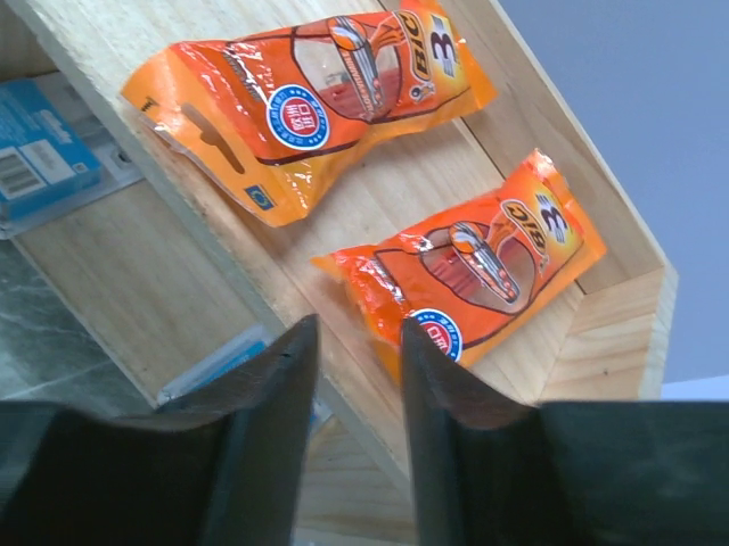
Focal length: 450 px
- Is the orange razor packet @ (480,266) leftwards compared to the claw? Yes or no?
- No.
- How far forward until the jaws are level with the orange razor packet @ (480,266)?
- 4.7 centimetres.
